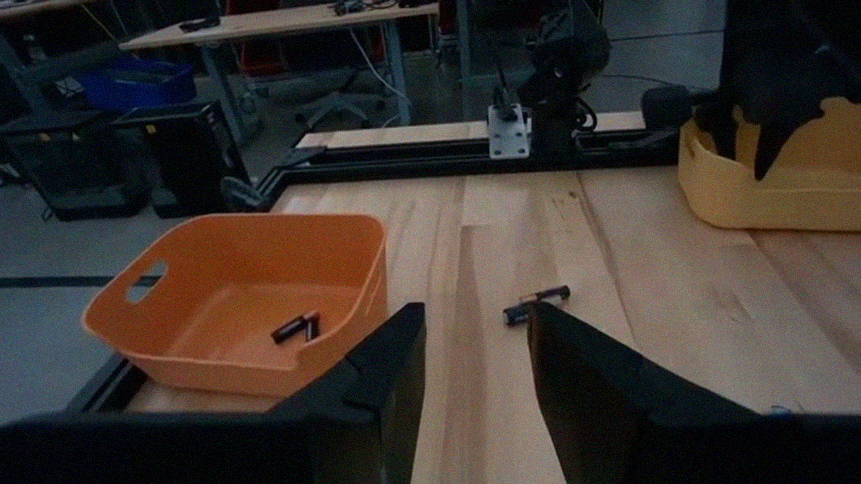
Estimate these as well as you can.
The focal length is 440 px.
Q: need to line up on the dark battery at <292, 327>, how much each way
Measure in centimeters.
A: left: 13.0 cm, down: 13.4 cm
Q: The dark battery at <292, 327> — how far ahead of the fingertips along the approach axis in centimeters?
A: about 22.4 cm
